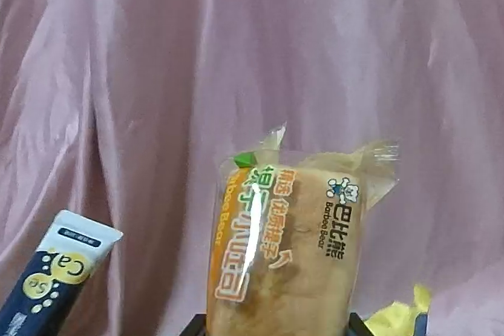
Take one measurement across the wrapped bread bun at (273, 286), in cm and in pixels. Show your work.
True size ≈ 4.0 cm
Edge pixels: (208, 273), (349, 302)
Size in pixels = √((349 − 208)² + (302 − 273)²) = 144 px
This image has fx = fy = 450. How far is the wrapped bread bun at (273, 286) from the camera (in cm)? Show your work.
Distance from the camera = focal length × true size ÷ size in pixels = 450 × 4.0 ÷ 144 = 12.5 cm
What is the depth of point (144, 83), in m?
0.49
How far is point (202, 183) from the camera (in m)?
0.58
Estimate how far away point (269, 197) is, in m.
0.13
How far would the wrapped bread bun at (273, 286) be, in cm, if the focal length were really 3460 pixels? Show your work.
Distance from the camera = focal length × true size ÷ size in pixels = 3460 × 4.0 ÷ 144 = 96.1 cm
